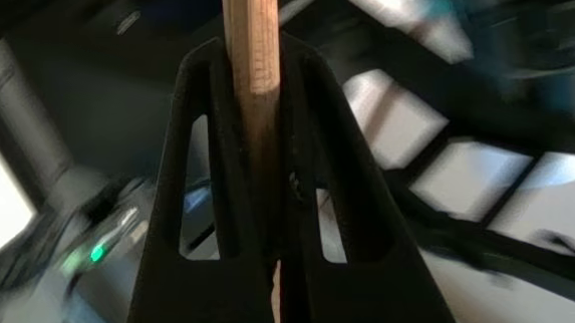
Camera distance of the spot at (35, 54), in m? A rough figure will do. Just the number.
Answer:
0.45
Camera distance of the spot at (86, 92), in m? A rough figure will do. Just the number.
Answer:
0.45
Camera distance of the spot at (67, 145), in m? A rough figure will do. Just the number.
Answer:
0.49
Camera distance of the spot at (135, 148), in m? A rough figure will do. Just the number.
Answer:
0.47
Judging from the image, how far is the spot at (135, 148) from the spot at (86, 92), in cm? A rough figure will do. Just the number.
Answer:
5
